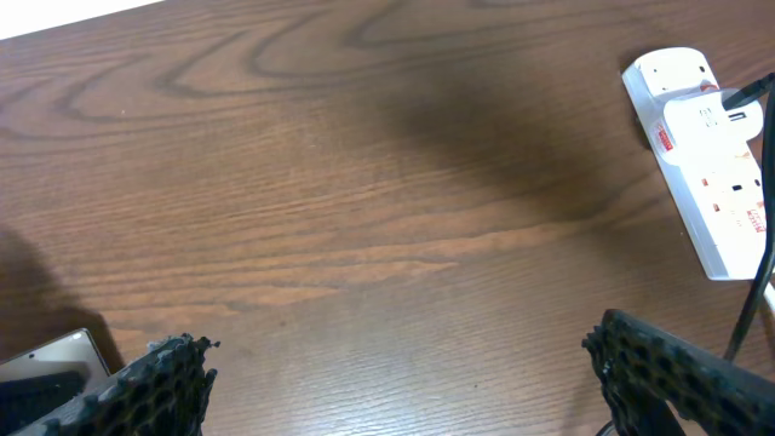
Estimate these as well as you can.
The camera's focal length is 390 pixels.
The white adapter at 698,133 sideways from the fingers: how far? 9.5 in to the right
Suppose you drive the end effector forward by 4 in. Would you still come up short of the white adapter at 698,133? yes
